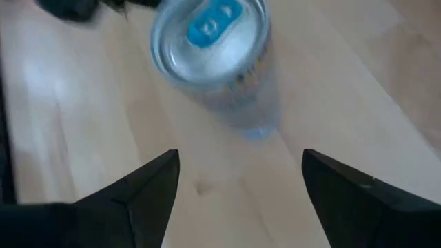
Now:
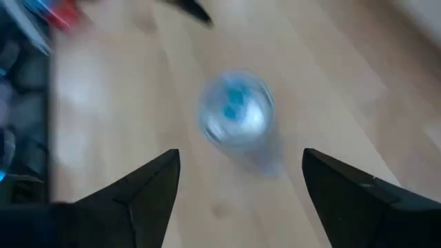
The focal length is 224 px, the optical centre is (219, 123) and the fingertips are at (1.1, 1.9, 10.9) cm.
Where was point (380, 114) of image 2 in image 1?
[391, 51]
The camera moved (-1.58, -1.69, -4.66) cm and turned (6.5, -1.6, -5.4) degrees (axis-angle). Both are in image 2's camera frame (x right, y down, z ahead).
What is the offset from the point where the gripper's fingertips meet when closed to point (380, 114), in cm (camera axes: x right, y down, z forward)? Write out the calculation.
Match in image 1: (391, 51)
Lens distortion: small
Without the rotation = (391, 51) rotated by (-6.5, 1.6, 5.4) degrees = (401, 93)
Shift in x = 401 − 380 = 21 px
Pixels from centre = 401 − 219 = 182 px
Depth = (focal length × move right − pixels from centre × move ahead) ÷ shift = (224 × (-1.58) − 182 × (-4.66)) ÷ 21 = (-353.92 − (-848.12)) ÷ 21 = 494.2 ÷ 21 = 23.5 cm
Right of the camera ≈ 17.1 cm
Down from the camera ≈ -0.9 cm
From the fingertips = (right, down, depth) − fingertips = (17.1, -0.9, 23.5) − (1.1, 1.9, 10.9) = (16.0, -2.8, 12.6) cm
Would closing now pinch that exact spot? no
